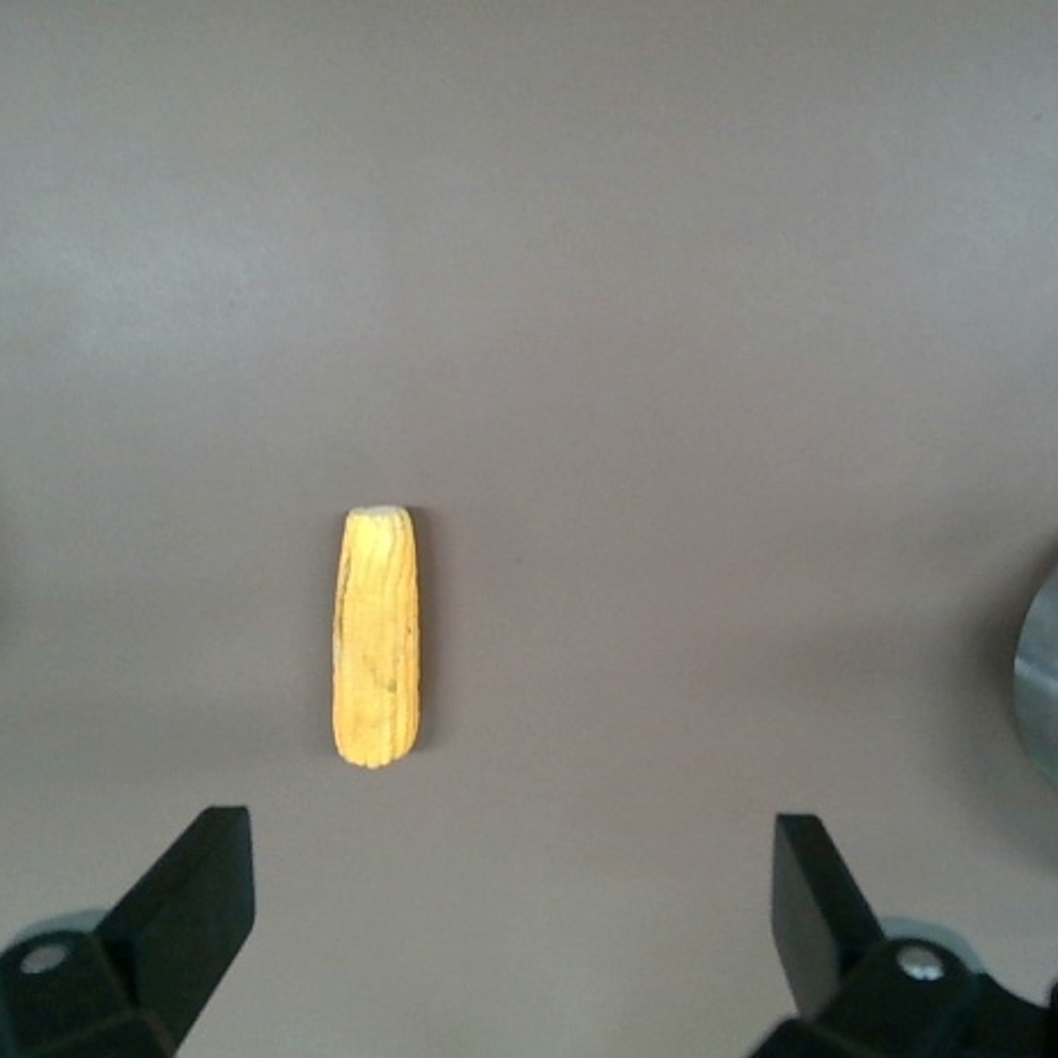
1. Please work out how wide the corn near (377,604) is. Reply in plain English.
49 mm wide.
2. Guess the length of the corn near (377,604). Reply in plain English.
close to 157 mm
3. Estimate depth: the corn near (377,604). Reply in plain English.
509 mm or so.
